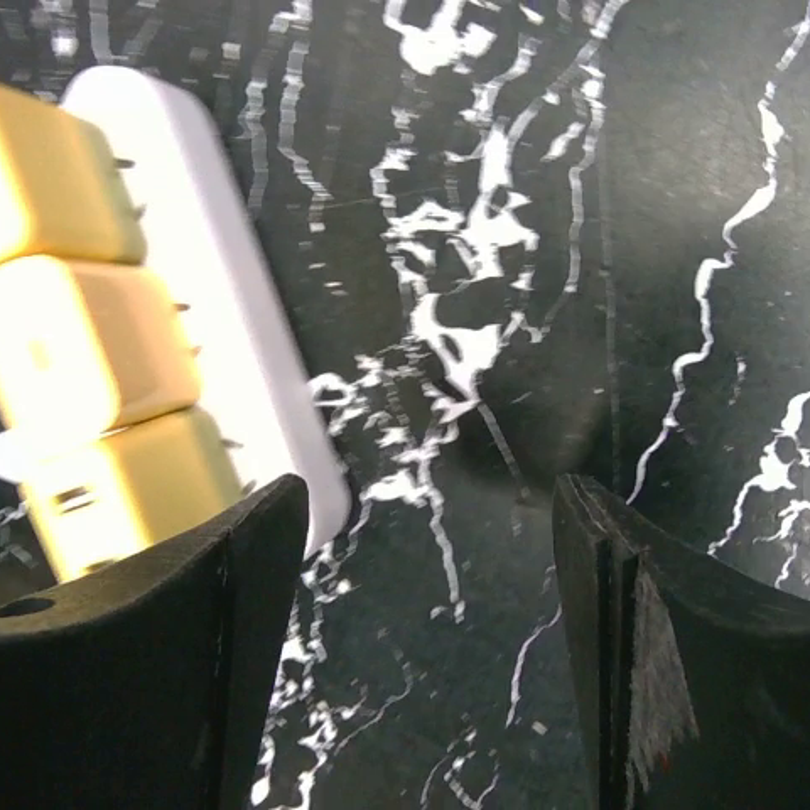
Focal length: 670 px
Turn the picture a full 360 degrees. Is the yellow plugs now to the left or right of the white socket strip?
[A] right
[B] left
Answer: B
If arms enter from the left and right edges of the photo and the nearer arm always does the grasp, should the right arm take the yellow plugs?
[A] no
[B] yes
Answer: A
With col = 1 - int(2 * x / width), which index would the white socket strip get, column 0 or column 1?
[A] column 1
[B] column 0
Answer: A
